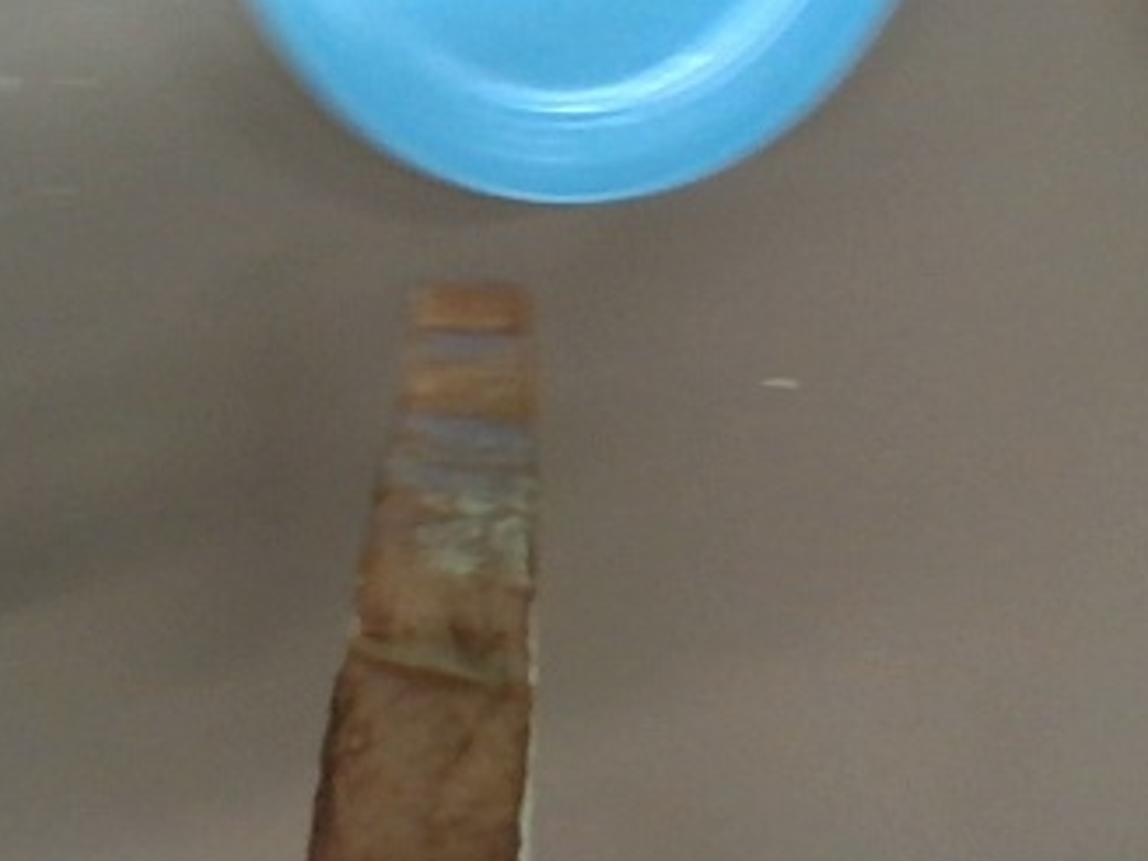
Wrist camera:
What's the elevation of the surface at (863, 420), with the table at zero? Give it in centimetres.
0.0
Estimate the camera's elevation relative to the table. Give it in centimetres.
43.4
